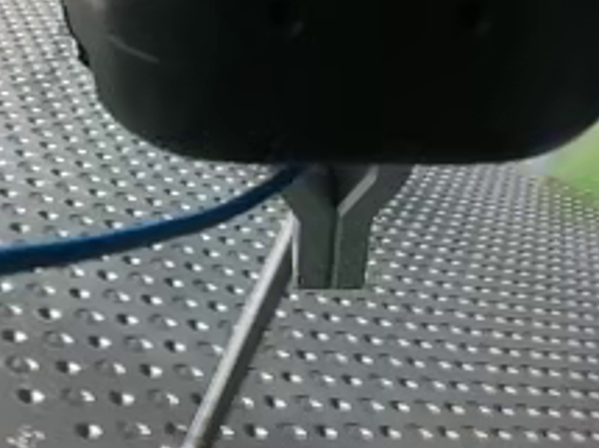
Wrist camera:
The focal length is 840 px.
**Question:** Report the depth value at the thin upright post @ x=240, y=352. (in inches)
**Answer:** 9.0 in.

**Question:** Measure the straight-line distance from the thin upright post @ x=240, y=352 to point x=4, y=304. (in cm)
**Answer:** About 9.8 cm.

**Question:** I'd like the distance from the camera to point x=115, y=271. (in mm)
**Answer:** Approximately 324 mm.

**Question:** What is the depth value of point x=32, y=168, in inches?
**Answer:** Maybe 15.0 in.

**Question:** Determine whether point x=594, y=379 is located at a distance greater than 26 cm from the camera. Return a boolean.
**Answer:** true

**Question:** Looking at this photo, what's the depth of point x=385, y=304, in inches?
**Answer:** I'd estimate 15.9 in.

